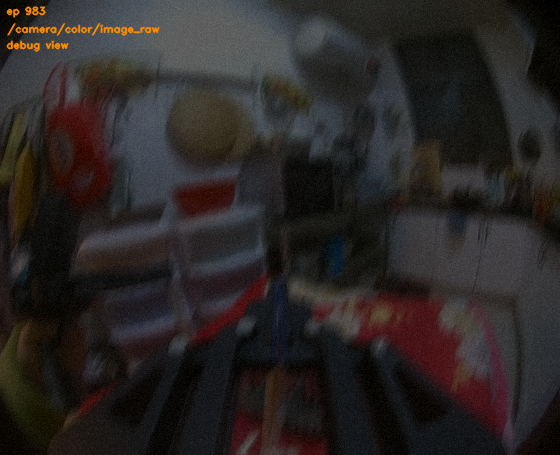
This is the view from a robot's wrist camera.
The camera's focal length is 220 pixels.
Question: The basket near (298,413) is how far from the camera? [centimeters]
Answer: Roughly 20.8 cm.

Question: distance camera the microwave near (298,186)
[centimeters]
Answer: Roughly 93.6 cm.

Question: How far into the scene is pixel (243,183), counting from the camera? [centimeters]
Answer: Roughly 114.0 cm.

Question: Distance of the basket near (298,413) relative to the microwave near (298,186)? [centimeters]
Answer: Roughly 85.3 cm.

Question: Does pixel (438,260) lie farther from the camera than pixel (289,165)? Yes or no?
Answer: Yes.

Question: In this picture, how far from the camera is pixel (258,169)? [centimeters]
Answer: Roughly 99.5 cm.

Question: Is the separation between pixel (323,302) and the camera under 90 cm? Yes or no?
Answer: Yes.

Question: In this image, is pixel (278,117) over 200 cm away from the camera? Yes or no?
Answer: No.

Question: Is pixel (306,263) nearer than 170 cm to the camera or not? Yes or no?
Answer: Yes.

